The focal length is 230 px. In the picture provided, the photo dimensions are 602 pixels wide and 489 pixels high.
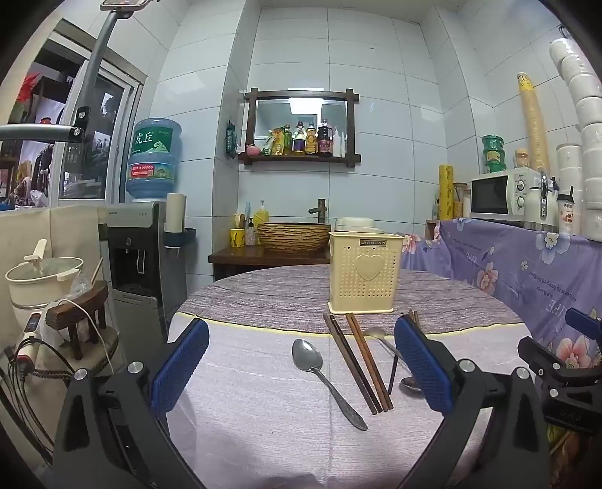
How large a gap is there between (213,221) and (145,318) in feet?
1.930

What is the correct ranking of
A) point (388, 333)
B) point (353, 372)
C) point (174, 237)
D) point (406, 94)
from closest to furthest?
point (353, 372), point (388, 333), point (174, 237), point (406, 94)

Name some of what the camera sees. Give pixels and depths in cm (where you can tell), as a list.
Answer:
- stool (94, 303)
- water dispenser (137, 248)
- cream perforated utensil holder (364, 277): 42.8 cm
- steel spoon (324, 376): 24.9 cm
- round table (263, 414): 18.7 cm

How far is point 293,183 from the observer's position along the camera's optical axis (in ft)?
4.729

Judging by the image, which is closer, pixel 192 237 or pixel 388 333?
pixel 388 333

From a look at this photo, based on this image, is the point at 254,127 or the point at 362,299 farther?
the point at 254,127

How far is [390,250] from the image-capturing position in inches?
16.43

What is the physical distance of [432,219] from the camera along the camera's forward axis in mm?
1434

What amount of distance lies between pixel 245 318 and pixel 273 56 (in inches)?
72.86

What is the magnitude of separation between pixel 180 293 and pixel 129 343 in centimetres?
41.4

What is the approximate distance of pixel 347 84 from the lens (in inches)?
51.71

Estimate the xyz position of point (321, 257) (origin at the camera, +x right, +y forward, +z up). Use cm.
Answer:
(9.3, 104.4, -2.2)

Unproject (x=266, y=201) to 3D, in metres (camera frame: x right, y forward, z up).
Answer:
(-0.226, 1.462, 0.332)

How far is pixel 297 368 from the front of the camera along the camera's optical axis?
0.883 feet

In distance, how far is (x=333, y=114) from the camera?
1.365 metres

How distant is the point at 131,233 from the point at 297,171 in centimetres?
104.5

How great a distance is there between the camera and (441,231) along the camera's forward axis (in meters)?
1.209

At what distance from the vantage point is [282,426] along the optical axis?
172 mm
